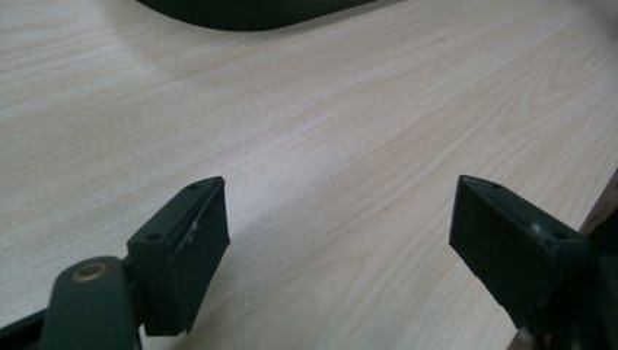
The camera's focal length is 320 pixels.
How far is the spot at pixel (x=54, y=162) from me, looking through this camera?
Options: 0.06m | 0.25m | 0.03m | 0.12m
0.12m
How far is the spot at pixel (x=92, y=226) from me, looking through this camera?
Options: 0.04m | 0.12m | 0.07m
0.12m
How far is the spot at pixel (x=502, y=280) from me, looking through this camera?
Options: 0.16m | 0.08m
0.08m
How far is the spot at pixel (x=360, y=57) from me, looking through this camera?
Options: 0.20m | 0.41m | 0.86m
0.20m
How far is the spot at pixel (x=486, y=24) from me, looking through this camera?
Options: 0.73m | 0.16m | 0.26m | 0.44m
0.26m
